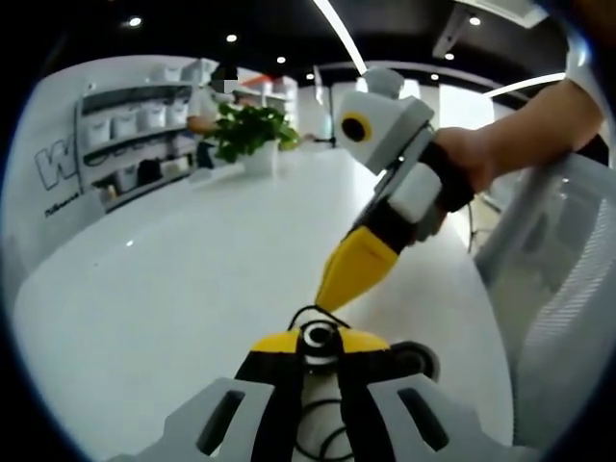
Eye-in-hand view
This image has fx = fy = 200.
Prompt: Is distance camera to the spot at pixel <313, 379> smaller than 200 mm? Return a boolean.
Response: true

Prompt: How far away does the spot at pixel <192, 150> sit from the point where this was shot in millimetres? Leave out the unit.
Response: 2281

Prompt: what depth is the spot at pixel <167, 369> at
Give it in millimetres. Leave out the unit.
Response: 101

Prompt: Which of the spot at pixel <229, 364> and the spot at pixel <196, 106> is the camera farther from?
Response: spot at pixel <196, 106>

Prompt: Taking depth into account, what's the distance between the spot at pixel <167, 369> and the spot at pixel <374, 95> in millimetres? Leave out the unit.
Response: 261

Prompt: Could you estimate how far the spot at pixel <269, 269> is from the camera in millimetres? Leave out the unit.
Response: 217

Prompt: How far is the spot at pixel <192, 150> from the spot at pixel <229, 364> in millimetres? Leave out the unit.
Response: 2996

